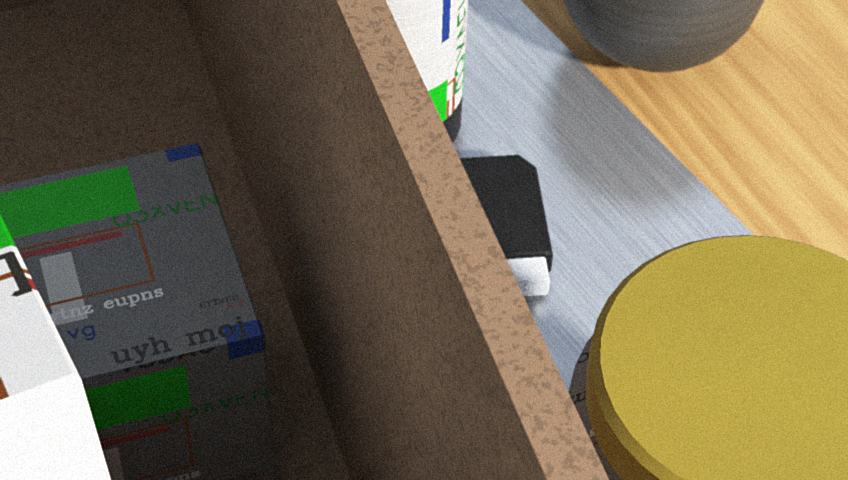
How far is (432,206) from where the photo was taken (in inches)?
11.83

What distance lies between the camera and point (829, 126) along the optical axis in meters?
0.557

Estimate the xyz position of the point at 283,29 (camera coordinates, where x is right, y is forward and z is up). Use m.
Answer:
(-0.032, 0.401, 0.049)

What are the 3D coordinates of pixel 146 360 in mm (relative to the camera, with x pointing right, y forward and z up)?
(-63, 397, -28)

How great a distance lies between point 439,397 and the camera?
0.327m

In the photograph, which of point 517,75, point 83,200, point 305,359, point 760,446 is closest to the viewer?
point 760,446

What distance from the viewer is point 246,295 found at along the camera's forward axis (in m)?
0.410

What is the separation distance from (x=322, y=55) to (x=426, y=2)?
131mm

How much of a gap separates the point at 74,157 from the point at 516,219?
0.454 ft

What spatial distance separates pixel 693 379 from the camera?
1.201 feet

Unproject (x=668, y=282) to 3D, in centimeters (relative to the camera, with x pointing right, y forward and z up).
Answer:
(5.4, 38.3, -0.9)

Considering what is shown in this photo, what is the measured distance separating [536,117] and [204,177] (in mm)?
151

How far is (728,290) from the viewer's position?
1.253ft

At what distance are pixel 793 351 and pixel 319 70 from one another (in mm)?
118

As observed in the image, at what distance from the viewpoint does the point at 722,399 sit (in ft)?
1.190

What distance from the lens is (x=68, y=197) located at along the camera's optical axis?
1.413ft

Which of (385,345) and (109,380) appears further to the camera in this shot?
(109,380)

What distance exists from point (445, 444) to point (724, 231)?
215mm

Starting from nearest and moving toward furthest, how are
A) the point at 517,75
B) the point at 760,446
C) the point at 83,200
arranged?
the point at 760,446 < the point at 83,200 < the point at 517,75

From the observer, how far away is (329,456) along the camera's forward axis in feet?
1.526

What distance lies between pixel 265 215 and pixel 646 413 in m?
0.176

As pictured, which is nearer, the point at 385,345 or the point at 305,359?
the point at 385,345
